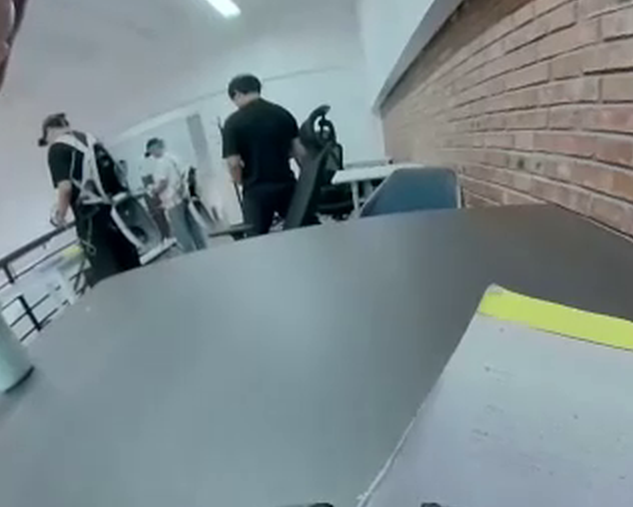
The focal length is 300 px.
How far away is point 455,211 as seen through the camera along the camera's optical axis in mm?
685

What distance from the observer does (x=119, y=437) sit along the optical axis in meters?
0.21

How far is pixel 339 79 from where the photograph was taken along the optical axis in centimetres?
453.1

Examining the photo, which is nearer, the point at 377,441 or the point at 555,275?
the point at 377,441

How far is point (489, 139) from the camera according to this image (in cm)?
103.1

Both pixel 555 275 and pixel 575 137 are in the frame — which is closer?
pixel 555 275

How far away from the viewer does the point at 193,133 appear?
4.97 meters

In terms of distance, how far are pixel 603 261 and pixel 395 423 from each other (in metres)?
0.41

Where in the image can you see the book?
[593, 423]

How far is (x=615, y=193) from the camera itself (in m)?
0.43

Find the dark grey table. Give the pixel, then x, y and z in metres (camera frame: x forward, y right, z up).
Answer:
[229, 379], at (0.251, -0.080, -0.106)

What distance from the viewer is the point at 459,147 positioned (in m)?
1.38

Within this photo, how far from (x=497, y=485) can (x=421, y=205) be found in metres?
1.10

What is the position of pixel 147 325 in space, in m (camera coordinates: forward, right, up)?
(0.421, -0.249, -0.091)

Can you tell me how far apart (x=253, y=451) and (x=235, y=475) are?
20 mm

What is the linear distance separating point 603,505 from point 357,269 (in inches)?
14.94

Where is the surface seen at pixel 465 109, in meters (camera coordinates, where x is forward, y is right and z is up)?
(1.243, 0.604, 0.659)

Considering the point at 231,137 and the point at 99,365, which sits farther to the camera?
the point at 231,137

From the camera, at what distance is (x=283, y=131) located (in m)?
2.16
